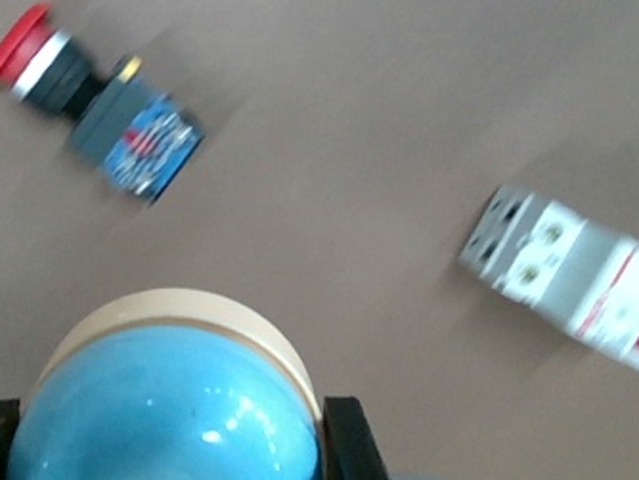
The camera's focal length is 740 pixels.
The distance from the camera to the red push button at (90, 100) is 25.5 centimeters.
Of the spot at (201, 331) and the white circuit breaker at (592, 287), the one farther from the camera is the white circuit breaker at (592, 287).
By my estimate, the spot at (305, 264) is 31.3 centimeters from the camera.
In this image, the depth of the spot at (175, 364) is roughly 13.0 centimeters.
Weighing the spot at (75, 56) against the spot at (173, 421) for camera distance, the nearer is the spot at (173, 421).
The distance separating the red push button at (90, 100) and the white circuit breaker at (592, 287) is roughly 18.7 centimeters.
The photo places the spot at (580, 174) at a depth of 32.6 centimeters.
